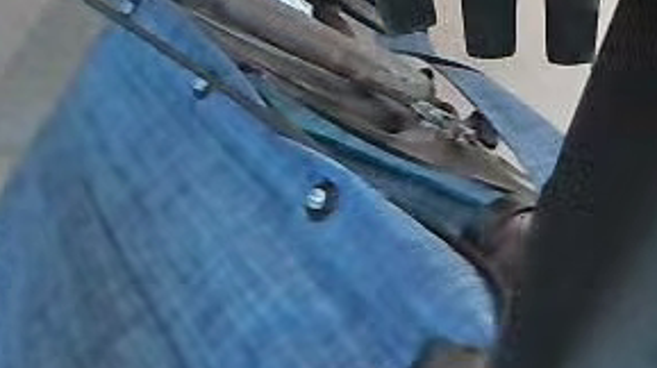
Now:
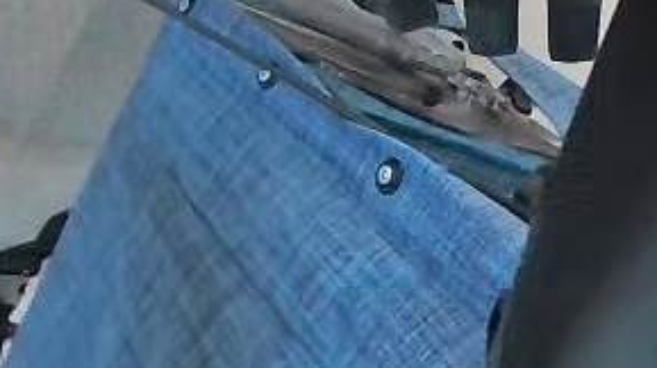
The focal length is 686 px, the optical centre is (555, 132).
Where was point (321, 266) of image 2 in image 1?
[232, 299]
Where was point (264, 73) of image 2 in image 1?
[200, 82]
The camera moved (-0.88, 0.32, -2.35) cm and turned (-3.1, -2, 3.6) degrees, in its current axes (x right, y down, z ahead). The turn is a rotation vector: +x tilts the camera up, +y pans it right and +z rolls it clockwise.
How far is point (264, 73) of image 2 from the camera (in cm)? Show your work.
Match in image 1: (200, 82)
Lens distortion: small
With the camera's turn undone = (200, 82) rotated by (3.1, 2, -3.6) degrees = (225, 67)
Disparity in x = 225 - 264 = -39 px
Pixels from centre = 225 - 555 = -330 px
Depth = (focal length · move right - pixels from centre · move ahead) / disparity = (686 · (-0.88) - (-330) · (-2.35)) / (-39) = (-603.68 - 775.5) / (-39) = -1379.18 / (-39) = 35.4 cm
